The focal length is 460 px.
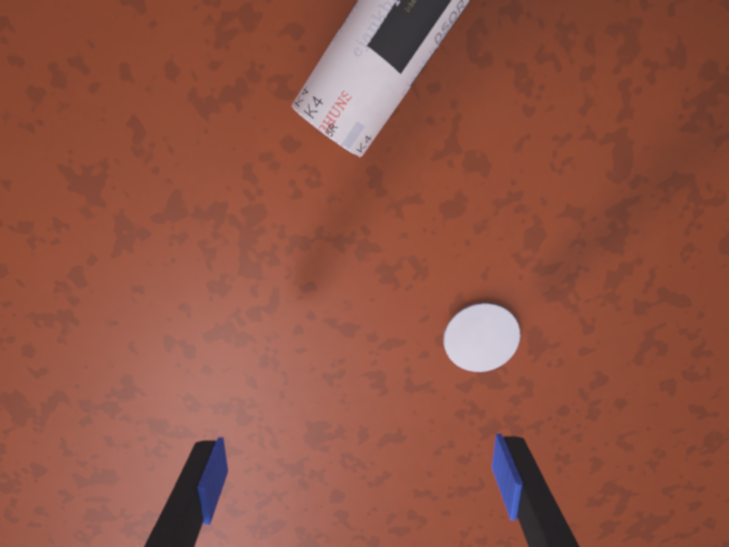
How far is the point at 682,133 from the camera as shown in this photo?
125 millimetres

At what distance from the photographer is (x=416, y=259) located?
136 mm

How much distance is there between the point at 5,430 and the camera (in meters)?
0.15

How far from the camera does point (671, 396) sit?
153mm

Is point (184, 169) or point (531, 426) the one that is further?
point (531, 426)

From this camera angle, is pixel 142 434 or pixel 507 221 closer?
pixel 507 221

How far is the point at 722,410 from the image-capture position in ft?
0.51

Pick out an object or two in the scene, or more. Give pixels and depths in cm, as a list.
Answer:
- battery (373, 66): 10.0 cm
- coin (481, 336): 14.3 cm

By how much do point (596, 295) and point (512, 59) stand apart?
7.4cm

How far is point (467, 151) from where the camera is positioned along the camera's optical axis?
126 mm

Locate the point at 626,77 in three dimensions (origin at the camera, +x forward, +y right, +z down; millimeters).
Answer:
(120, 69, -52)

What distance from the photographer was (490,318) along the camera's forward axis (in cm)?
14.1

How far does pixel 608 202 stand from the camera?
13.1 cm

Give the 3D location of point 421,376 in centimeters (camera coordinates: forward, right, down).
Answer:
(15.0, 1.9, 3.4)

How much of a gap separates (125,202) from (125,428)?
0.08 metres

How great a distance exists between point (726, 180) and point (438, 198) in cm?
8.1

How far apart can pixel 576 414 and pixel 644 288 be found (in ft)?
0.16
